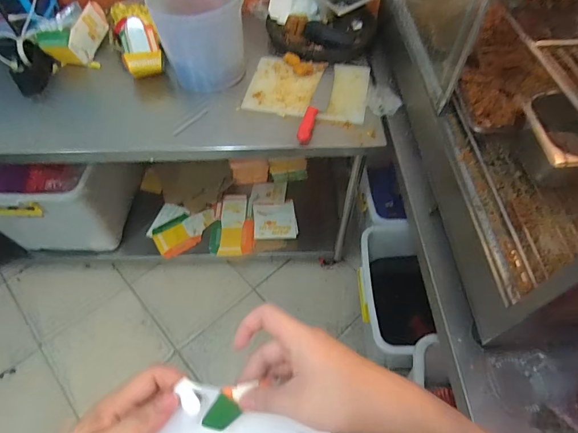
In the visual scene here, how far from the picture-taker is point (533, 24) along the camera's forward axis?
2.096ft

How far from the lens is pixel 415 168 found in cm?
88.6

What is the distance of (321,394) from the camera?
29.7 centimetres

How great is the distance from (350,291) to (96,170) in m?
1.08

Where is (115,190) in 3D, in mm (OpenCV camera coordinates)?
(-661, -99, 1416)

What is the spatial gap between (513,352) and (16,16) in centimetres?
155.1

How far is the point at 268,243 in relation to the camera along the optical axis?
149.1 cm

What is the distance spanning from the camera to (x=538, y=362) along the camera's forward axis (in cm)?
64.9

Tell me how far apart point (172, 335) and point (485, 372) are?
121.5 centimetres

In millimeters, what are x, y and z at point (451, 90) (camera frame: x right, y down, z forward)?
(333, -257, 757)

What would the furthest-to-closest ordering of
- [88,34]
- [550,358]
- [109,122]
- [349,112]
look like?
[109,122] → [88,34] → [349,112] → [550,358]

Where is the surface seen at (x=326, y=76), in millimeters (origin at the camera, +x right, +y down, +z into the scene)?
(110, -411, 1088)

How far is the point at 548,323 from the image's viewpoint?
58.8cm

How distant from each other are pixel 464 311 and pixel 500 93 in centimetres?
43.7

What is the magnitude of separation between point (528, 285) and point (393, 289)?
2.111 feet

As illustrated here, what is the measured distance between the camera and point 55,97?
1151 millimetres

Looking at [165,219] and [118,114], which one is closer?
[118,114]

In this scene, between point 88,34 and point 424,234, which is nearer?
point 424,234

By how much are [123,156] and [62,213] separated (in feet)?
0.93

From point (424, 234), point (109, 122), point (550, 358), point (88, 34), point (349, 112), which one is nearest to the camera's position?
point (550, 358)

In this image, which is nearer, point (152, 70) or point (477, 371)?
point (477, 371)

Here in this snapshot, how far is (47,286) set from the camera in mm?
1534

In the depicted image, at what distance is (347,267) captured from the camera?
159.3cm
